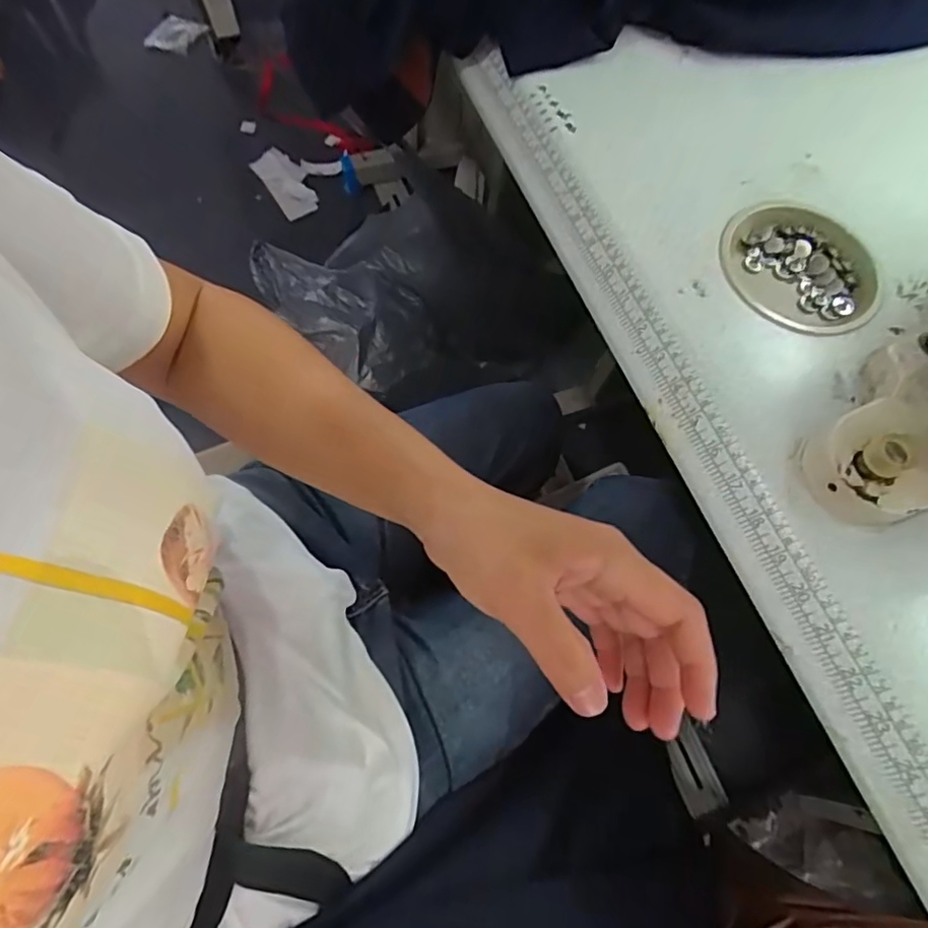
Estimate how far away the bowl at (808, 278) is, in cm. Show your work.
Opposite edges: (721, 267), (876, 267)
Physical span ≈ 11.6 cm
Apparent span = 876 - 721 = 155 px
Focal length ≈ 570 px
Depth = focal length * physical span / apparent span = 570 * 11.6 / 155 = 42.7 cm
